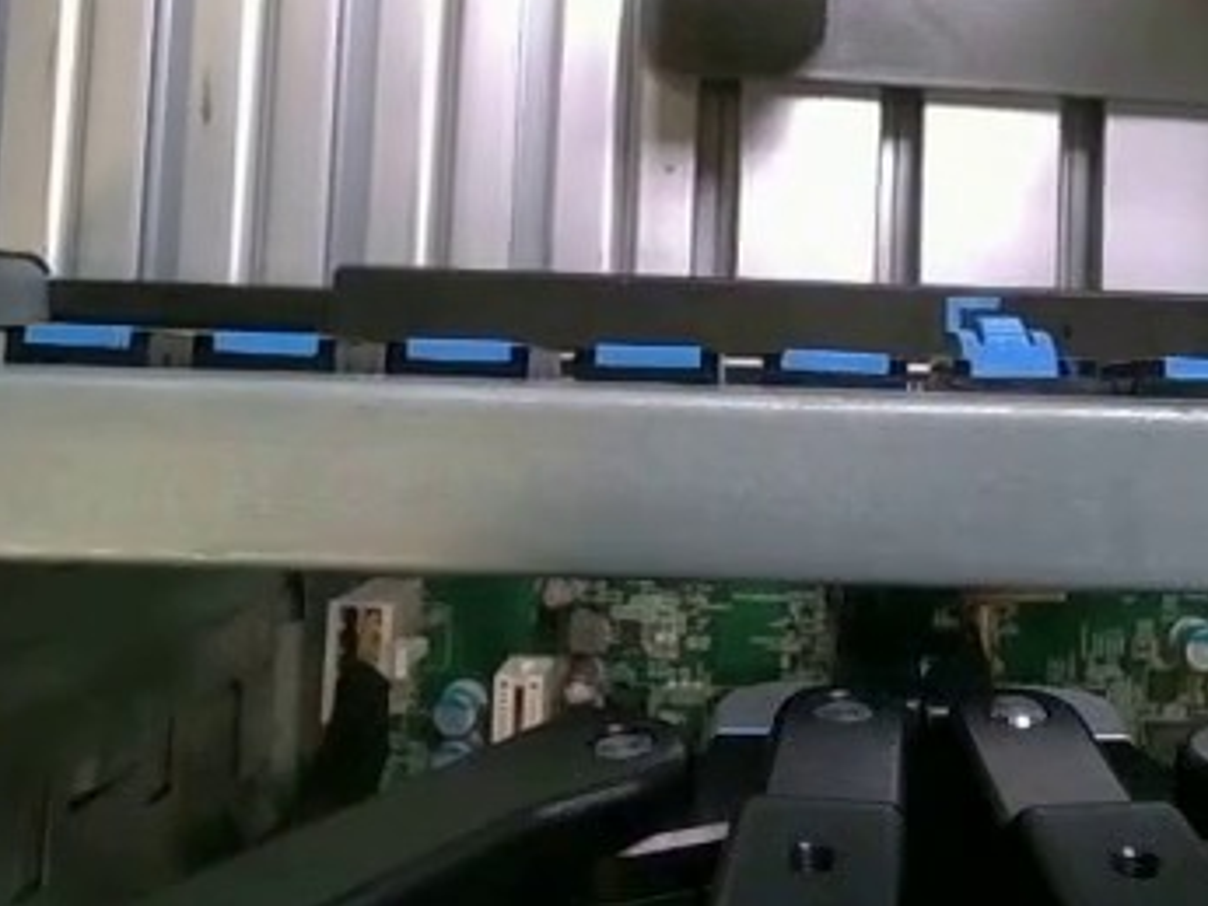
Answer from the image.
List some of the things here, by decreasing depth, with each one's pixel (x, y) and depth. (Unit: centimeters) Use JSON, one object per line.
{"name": "blue plastic clip", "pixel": [992, 344], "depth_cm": 15.8}
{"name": "blue plastic clip", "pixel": [449, 351], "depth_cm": 14.7}
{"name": "blue plastic clip", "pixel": [604, 362], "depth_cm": 14.6}
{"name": "blue plastic clip", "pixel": [239, 344], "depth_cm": 14.4}

